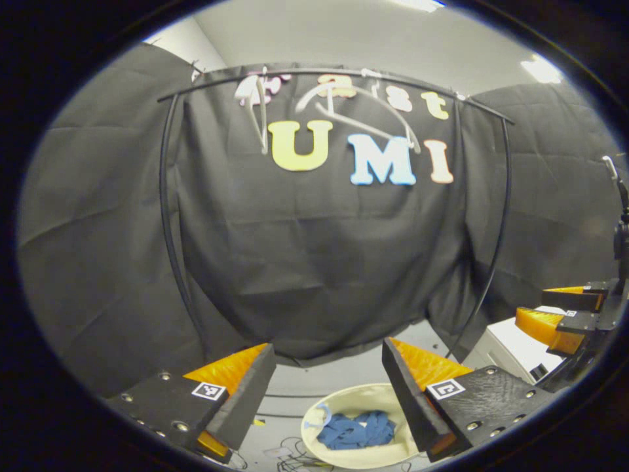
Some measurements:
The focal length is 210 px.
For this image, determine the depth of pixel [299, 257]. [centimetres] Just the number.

90.1

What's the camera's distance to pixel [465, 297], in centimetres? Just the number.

92.3

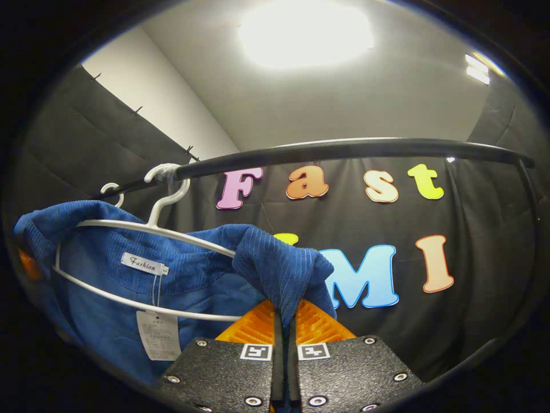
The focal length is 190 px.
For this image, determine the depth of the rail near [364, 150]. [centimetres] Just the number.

12.9

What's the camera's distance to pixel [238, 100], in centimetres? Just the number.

182.3

